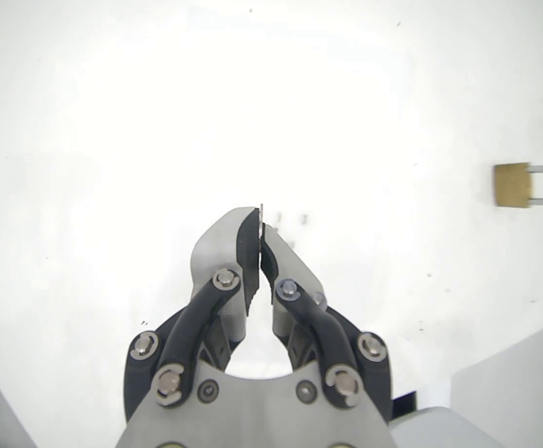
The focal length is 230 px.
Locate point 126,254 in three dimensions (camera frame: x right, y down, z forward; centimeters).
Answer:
(-12.4, 2.6, 19.3)

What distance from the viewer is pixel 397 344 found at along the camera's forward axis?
0.822 feet

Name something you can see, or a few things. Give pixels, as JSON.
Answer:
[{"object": "key", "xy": [261, 211]}, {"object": "padlock", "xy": [529, 185]}]

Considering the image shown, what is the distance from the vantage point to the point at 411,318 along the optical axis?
0.249 meters

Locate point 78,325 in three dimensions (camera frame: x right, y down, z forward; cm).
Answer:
(-17.4, 9.2, 19.4)

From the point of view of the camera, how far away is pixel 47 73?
16.4 centimetres

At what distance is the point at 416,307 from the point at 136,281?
0.927 feet

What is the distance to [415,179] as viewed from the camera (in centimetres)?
22.7

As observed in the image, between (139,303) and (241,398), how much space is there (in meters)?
0.183

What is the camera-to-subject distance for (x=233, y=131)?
19.4 centimetres

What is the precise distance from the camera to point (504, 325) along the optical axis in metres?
0.274

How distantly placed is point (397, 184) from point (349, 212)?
5.5 centimetres

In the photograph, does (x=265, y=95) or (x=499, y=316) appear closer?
(x=265, y=95)

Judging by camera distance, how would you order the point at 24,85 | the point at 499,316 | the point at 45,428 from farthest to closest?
the point at 499,316, the point at 45,428, the point at 24,85

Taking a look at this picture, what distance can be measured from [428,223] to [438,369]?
0.591ft

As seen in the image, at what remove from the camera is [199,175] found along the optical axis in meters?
0.194

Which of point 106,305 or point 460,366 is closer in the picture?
point 106,305

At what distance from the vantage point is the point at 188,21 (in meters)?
0.176
